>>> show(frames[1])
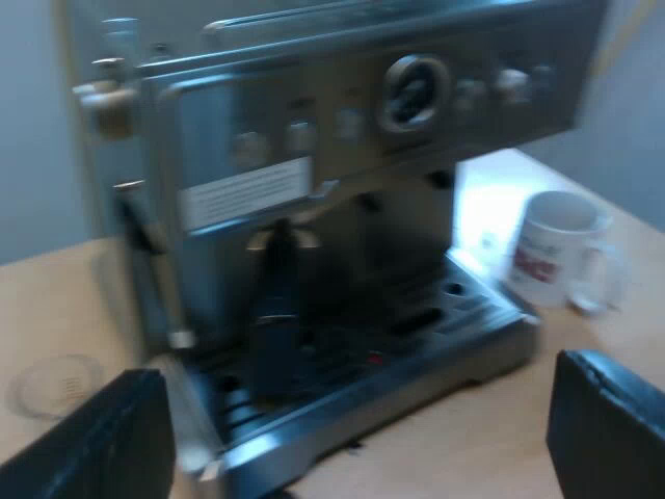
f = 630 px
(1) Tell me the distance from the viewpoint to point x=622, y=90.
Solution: about 1.426 m
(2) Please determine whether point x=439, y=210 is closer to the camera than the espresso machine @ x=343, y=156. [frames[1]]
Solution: no
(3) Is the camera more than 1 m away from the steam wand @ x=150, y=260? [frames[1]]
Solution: no
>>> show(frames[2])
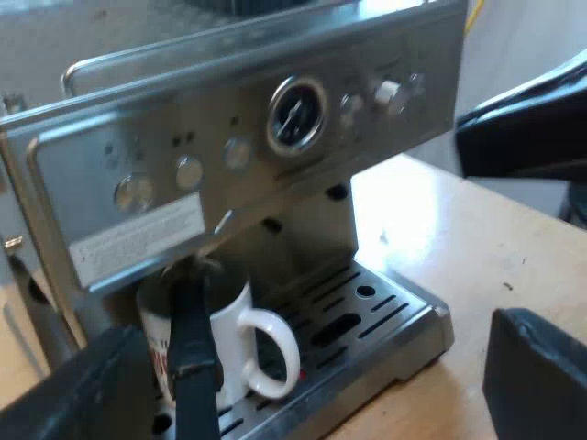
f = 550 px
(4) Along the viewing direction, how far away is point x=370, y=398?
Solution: about 0.501 m
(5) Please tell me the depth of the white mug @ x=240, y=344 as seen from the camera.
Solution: about 0.404 m
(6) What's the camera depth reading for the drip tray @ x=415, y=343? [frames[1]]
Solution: about 0.520 m
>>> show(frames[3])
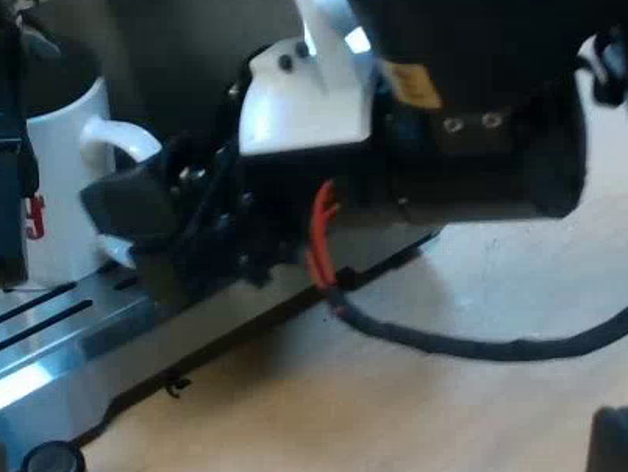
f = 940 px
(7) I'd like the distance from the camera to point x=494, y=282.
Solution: about 0.552 m
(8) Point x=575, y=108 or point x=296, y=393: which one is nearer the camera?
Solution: point x=575, y=108
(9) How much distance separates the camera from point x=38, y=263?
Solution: about 0.434 m
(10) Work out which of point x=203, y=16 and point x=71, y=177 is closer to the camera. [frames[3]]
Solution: point x=71, y=177
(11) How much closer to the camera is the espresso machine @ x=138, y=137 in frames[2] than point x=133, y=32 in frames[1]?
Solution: 0.061 m
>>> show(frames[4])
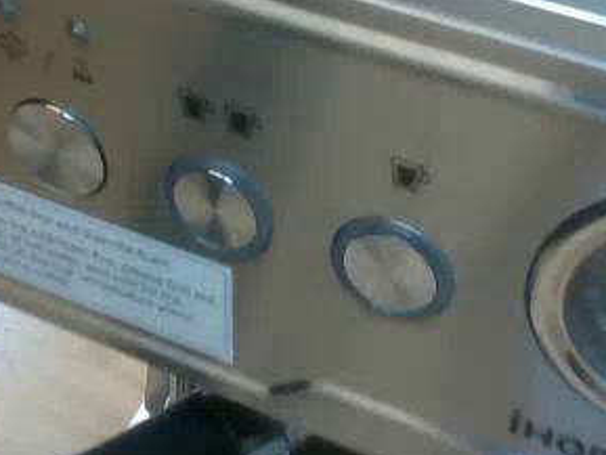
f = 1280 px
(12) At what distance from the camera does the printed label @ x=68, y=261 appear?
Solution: about 0.234 m
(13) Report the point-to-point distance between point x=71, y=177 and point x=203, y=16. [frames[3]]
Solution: about 0.157 m
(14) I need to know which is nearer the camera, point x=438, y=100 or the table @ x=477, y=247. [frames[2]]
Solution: point x=438, y=100
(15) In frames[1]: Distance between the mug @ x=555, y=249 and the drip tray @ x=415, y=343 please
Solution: about 0.180 m
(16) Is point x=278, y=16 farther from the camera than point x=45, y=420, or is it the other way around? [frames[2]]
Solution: point x=278, y=16
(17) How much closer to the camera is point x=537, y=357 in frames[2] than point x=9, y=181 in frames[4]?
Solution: 0.129 m
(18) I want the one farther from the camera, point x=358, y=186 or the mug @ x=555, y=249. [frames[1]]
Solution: the mug @ x=555, y=249
